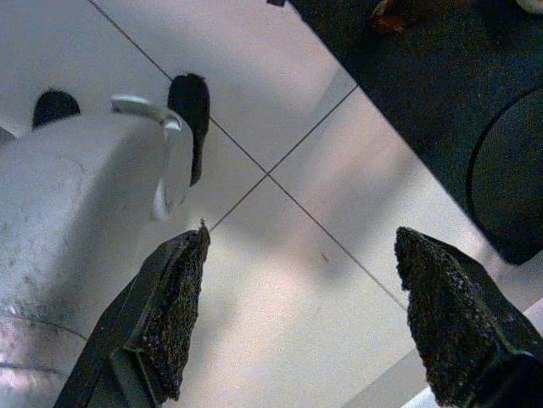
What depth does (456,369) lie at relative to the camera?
78mm

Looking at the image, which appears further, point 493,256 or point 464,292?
point 493,256

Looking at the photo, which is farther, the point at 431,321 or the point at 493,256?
the point at 493,256

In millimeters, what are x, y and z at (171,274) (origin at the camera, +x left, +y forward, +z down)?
(25, 84, 18)

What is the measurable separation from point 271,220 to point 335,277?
19.5 centimetres

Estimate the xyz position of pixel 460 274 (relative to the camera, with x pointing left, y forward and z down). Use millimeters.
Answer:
(-45, 82, 18)

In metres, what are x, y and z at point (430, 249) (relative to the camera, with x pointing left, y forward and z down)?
(-0.043, 0.093, 0.014)

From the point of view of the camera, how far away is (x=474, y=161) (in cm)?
70.5

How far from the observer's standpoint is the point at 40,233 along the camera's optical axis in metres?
0.121

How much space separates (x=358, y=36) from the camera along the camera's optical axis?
2.040 ft

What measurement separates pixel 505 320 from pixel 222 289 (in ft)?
2.319

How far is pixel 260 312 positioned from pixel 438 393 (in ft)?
2.334

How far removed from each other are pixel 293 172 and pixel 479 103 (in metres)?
0.391

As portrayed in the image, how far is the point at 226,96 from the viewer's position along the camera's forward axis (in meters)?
0.621

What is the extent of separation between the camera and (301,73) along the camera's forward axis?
2.044 feet

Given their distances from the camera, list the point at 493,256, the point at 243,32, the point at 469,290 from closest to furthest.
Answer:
the point at 469,290 < the point at 243,32 < the point at 493,256

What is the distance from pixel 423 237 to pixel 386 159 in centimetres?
62.5

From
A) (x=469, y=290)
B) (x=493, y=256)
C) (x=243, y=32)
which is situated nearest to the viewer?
(x=469, y=290)

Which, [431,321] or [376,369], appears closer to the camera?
[431,321]

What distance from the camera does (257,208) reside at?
0.698 meters

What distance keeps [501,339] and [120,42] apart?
0.653 meters

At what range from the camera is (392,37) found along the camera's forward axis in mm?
627

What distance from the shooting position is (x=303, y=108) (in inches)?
25.21
